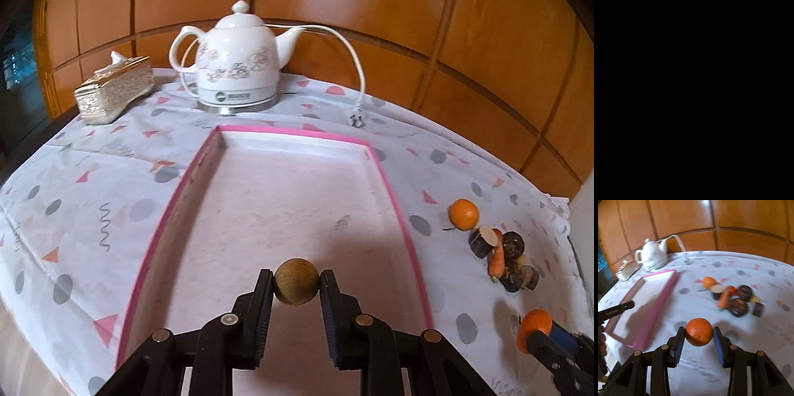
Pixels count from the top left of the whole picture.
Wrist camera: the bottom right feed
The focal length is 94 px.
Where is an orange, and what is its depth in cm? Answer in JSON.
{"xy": [699, 332], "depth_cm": 10.7}
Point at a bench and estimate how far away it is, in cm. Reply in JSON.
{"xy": [770, 335], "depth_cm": 14.5}
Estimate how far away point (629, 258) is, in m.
0.669
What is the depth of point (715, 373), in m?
0.119
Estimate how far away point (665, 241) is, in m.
0.406
